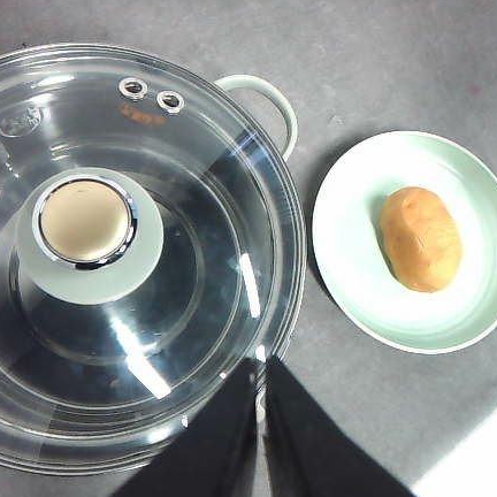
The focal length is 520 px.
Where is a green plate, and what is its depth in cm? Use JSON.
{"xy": [449, 320], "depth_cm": 48.1}
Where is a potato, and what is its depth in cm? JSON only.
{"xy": [422, 243], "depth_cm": 44.1}
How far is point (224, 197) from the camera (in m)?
0.40
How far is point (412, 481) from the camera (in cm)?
44.7
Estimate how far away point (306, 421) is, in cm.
9.3
